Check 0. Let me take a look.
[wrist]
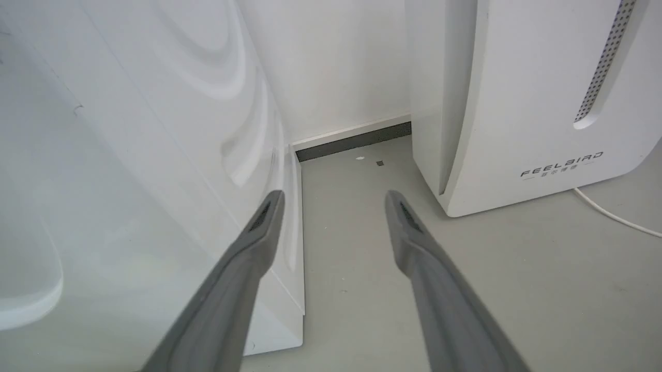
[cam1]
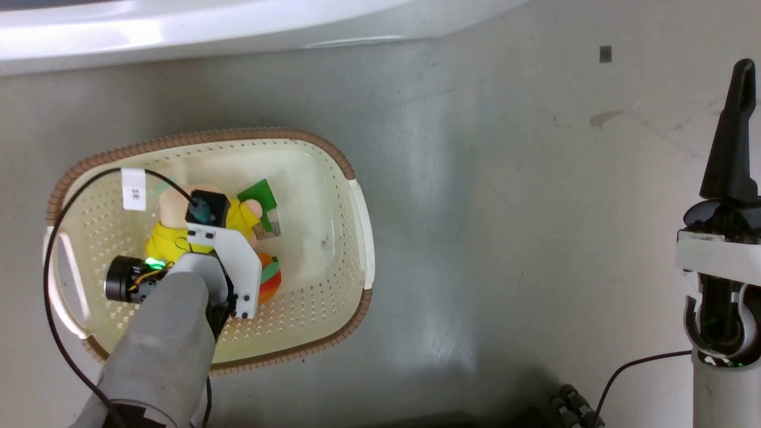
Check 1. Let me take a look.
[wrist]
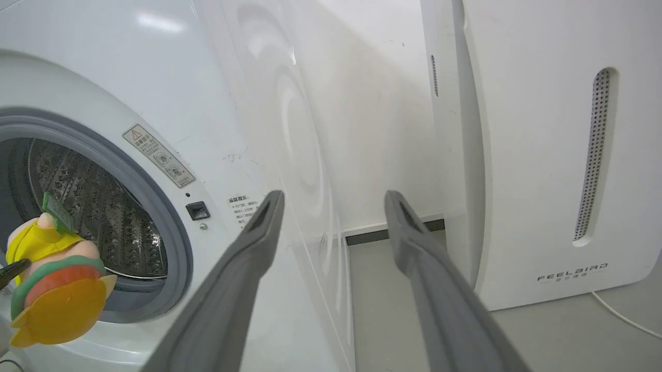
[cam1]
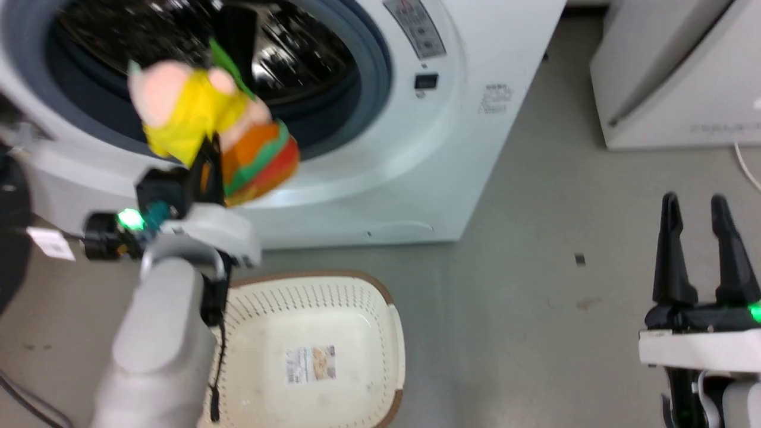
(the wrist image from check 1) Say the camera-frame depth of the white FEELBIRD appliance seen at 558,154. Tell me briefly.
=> Roughly 39.2 centimetres.
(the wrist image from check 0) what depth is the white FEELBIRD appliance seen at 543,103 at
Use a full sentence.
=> The camera is 32.8 centimetres from the white FEELBIRD appliance seen at 543,103.
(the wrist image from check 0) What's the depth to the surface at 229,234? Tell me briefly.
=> 24.7 centimetres or so.
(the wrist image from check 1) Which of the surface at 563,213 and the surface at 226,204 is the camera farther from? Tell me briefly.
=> The surface at 563,213, it's more distant.
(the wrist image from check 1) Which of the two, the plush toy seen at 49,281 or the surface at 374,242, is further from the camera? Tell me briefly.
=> Looks like the surface at 374,242.
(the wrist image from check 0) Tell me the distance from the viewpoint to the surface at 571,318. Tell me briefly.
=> 34.6 centimetres, roughly.
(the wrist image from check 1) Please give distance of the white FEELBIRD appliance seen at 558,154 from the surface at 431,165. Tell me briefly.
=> It comes to 39.9 centimetres.
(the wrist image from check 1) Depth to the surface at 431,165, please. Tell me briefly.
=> It's 78.8 centimetres away.
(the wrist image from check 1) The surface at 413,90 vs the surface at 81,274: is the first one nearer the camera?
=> Nope.
